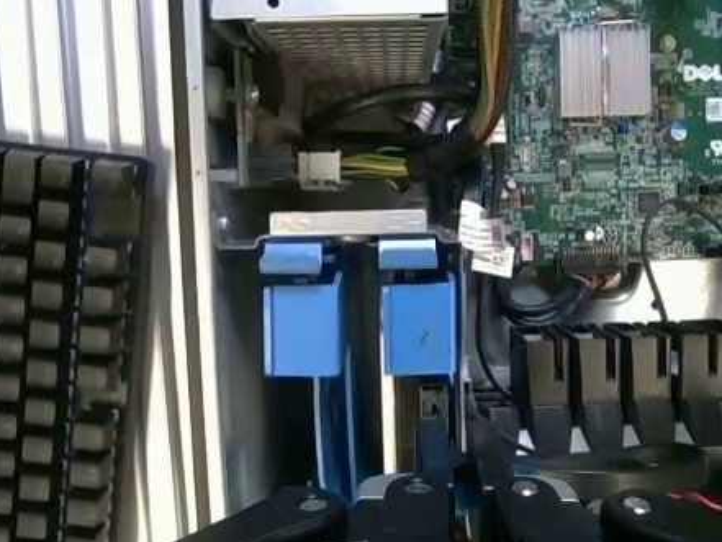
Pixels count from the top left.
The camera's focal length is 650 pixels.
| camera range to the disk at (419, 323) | 0.186 m. |
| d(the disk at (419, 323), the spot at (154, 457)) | 0.235 m. |
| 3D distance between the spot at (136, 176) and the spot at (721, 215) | 0.293 m. |
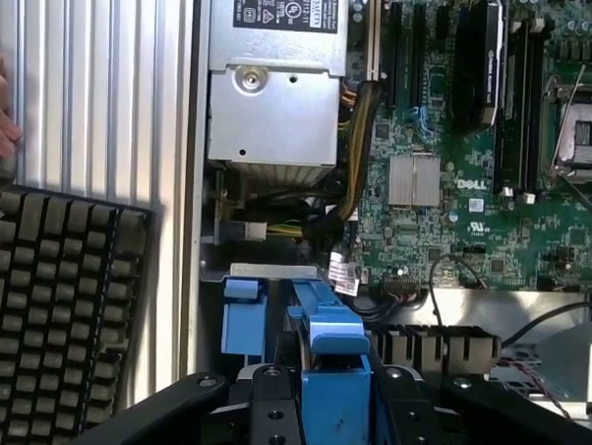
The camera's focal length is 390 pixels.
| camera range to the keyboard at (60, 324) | 0.323 m. |
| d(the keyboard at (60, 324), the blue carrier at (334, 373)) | 0.301 m. |
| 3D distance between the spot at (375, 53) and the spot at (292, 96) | 0.174 m. |
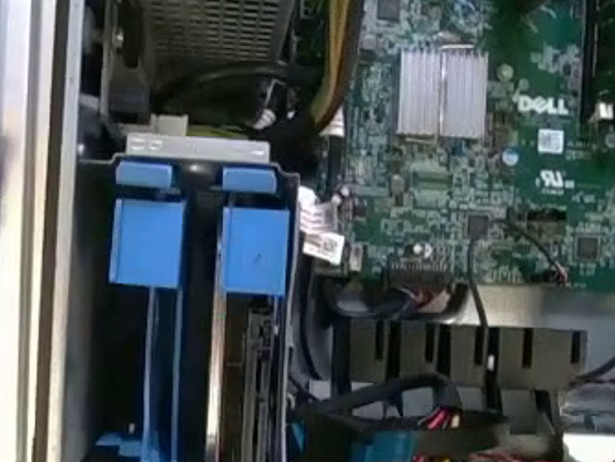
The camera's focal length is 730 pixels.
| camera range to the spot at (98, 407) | 0.269 m. |
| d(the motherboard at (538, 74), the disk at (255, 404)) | 0.253 m. |
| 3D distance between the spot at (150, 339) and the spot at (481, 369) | 0.138 m. |
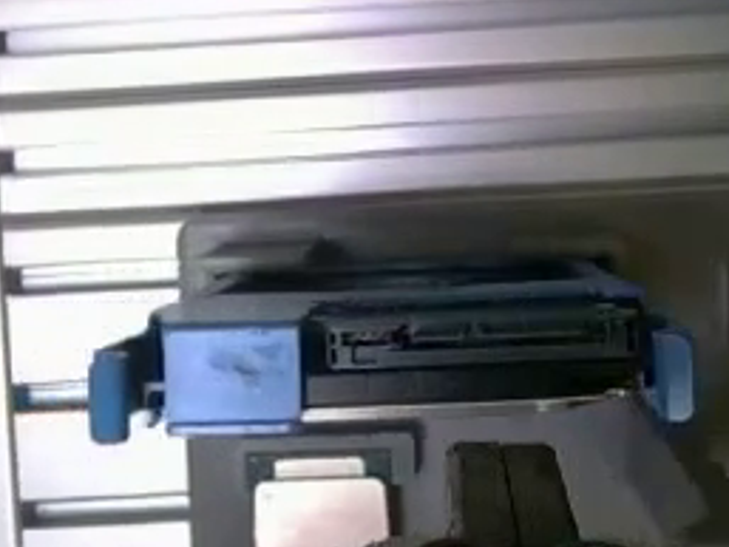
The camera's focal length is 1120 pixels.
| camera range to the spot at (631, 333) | 0.218 m. |
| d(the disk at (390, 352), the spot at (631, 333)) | 0.047 m. |
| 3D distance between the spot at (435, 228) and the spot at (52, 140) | 0.131 m. |
